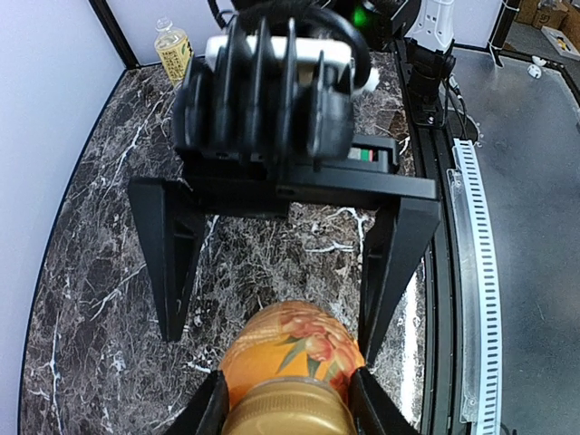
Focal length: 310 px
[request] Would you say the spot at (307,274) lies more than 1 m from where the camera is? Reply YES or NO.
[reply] NO
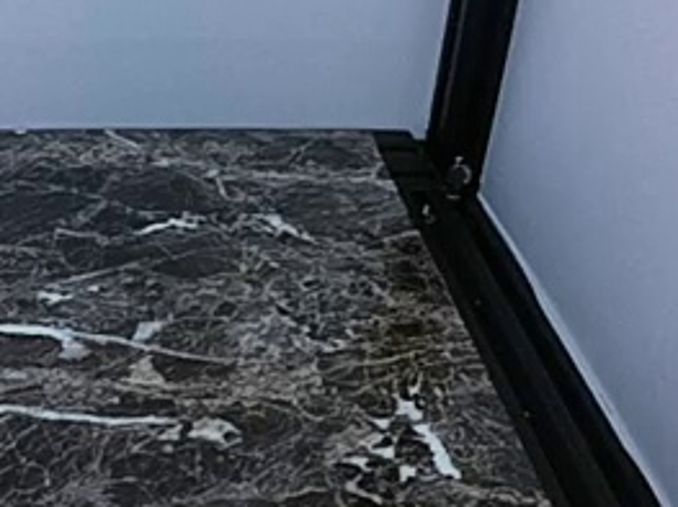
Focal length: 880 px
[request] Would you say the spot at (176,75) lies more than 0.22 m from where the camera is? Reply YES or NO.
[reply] YES
